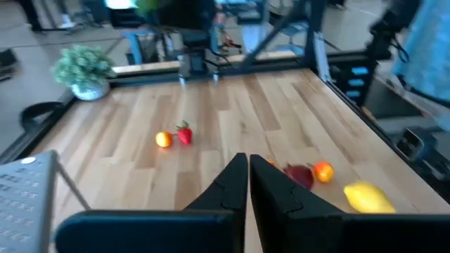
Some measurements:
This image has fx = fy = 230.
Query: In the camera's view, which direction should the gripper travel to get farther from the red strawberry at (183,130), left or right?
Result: right
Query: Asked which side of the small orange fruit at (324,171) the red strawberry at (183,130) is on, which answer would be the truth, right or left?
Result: left
